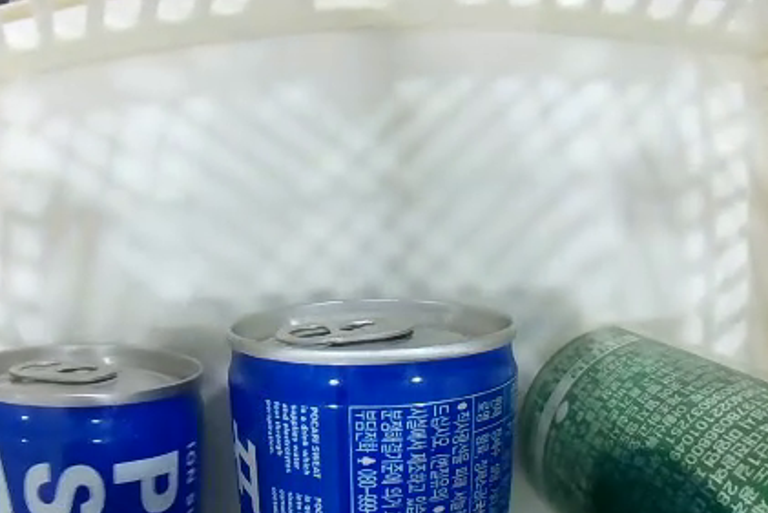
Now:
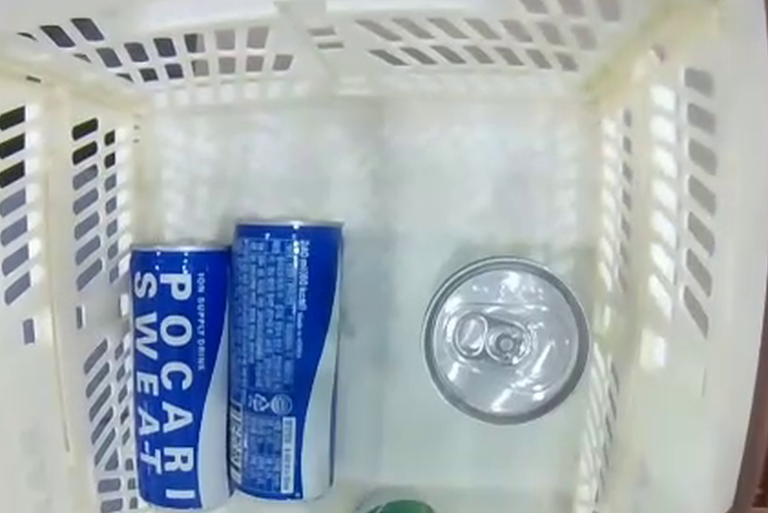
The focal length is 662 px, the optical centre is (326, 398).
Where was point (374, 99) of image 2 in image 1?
[386, 25]
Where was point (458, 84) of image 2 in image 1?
out of view
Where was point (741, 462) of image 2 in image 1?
out of view
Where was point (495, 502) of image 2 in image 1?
out of view
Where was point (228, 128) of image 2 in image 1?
[75, 103]
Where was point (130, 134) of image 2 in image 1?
out of view
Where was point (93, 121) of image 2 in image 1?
out of view
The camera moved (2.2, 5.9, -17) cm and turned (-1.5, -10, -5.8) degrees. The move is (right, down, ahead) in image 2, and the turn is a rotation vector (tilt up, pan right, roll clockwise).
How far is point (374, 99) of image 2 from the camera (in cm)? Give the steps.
Match in image 1: (386, 25)
Lens distortion: too large to triangulate
Depth ≈ 29.8 cm
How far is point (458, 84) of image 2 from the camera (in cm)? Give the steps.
Match in image 1: out of view, so can't triangulate
Depth ≈ 27.6 cm
